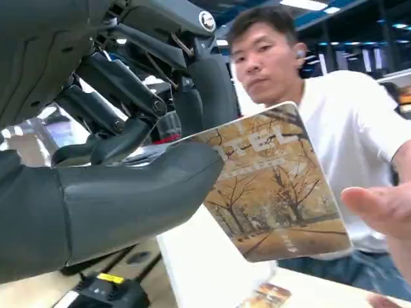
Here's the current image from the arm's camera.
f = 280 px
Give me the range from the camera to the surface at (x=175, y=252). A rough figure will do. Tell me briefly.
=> Looking through the camera, the surface at (x=175, y=252) is about 33 cm away.
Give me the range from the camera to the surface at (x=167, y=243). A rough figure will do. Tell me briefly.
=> Looking through the camera, the surface at (x=167, y=243) is about 32 cm away.
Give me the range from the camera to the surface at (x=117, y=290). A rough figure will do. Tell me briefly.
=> Looking through the camera, the surface at (x=117, y=290) is about 43 cm away.
